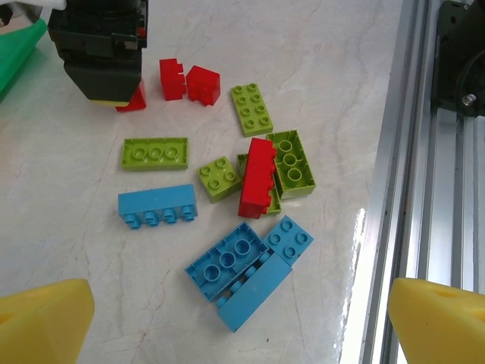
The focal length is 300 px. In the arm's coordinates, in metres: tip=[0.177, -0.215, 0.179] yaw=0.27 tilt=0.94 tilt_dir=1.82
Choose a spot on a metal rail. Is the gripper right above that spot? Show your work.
Metal rail: at (424, 152)
Going straight down, the gripper lands at: (235, 320)
Offset right in the image ≈ 0.208 m
Offset up in the image ≈ 0.166 m
Image right, in the arm's axes = (cos(yaw), sin(yaw)) = (cos(0.27), sin(0.27)) = (0.964, 0.267)
Image up, in the arm's axes = (-sin(yaw), cos(yaw)) = (-0.267, 0.964)
Move = offset right × image right + offset up × image up = 0.208 × (0.964, 0.267) + 0.166 × (-0.267, 0.964) = (0.156, 0.216) m
New position = tip + move = (0.177, -0.215) + (0.156, 0.216) = (0.333, 0.001) m
Distance to move = √(0.156² + 0.216²) = 0.266 m
Lined up (within 0.02 m)? 0.266 ≥ 0.02, so no
